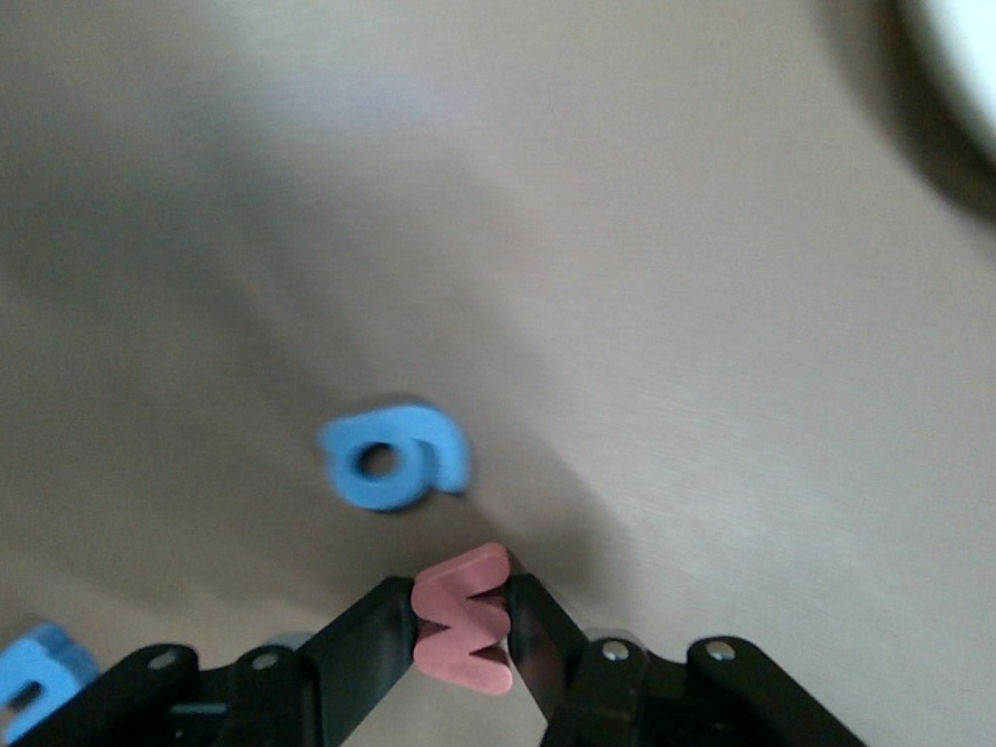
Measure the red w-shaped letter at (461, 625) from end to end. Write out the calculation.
Real size ≈ 3.0 cm
Edge pixels: (460, 556), (462, 685)
Size in pixels = √((462 - 460)² + (685 - 556)²) = 129 px
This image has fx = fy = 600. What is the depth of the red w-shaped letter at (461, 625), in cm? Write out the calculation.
Distance from the camera = focal length · real size / size in pixels = 600 · 3.0 / 129 = 14.0 cm
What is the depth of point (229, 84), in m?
0.148
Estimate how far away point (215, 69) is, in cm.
14.8
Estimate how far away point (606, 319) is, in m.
0.155
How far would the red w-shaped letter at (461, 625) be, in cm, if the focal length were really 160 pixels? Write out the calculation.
Distance from the camera = focal length · real size / size in pixels = 160 · 3.0 / 129 = 3.7 cm
